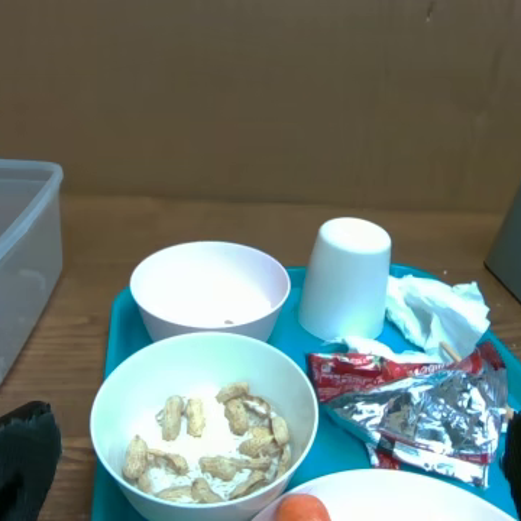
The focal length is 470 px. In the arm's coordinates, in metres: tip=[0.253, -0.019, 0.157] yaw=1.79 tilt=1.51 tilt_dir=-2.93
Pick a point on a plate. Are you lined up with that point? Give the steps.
Plate: pixel (371, 492)
Going straight down, the gripper lands: below the picture
Offset right in the picture ≈ 0.063 m
Offset up in the picture ≈ 0.087 m
Picture right, in the arm's axes = (cos(yaw), sin(yaw)) = (cos(1.79), sin(1.79)) = (-0.217, 0.976)
Picture up, in the arm's axes = (-sin(yaw), cos(yaw)) = (-0.976, -0.217)
Move = offset right × picture right + offset up × picture up = 0.063 × (-0.217, 0.976) + 0.087 × (-0.976, -0.217) = (-0.099, 0.043) m
Target = tip + move = (0.253, -0.019) + (-0.099, 0.043) = (0.154, 0.024) m
Distance to move = √((-0.099)² + 0.043²) = 0.108 m
Lined up (within 0.02 m)? 0.108 ≥ 0.02, so no
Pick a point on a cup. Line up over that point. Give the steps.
Cup: pixel (342, 311)
Going straight down, the gripper lands: below the picture
Offset right in the picture ≈ 0.061 m
Offset up in the picture ≈ 0.231 m
Picture right, in the arm's axes = (cos(yaw), sin(yaw)) = (cos(1.79), sin(1.79)) = (-0.217, 0.976)
Picture up, in the arm's axes = (-sin(yaw), cos(yaw)) = (-0.976, -0.217)
Move = offset right × picture right + offset up × picture up = 0.061 × (-0.217, 0.976) + 0.231 × (-0.976, -0.217) = (-0.239, 0.009) m
Target = tip + move = (0.253, -0.019) + (-0.239, 0.009) = (0.014, -0.010) m
Distance to move = √((-0.239)² + 0.009²) = 0.239 m
Lined up before the move (within 0.02 m)? 0.239 ≥ 0.02, so no
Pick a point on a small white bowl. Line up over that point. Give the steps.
Small white bowl: pixel (210, 287)
Going straight down, the gripper lands: below the picture
Offset right in the picture ≈ -0.046 m
Offset up in the picture ≈ 0.272 m
Picture right, in the arm's axes = (cos(yaw), sin(yaw)) = (cos(1.79), sin(1.79)) = (-0.217, 0.976)
Picture up, in the arm's axes = (-sin(yaw), cos(yaw)) = (-0.976, -0.217)
Move = offset right × picture right + offset up × picture up = -0.046 × (-0.217, 0.976) + 0.272 × (-0.976, -0.217) = (-0.255, -0.104) m
Target = tip + move = (0.253, -0.019) + (-0.255, -0.104) = (-0.002, -0.123) m
Distance to move = √((-0.255)² + (-0.104)²) = 0.275 m
Lined up before the move (within 0.02 m)? 0.275 ≥ 0.02, so no
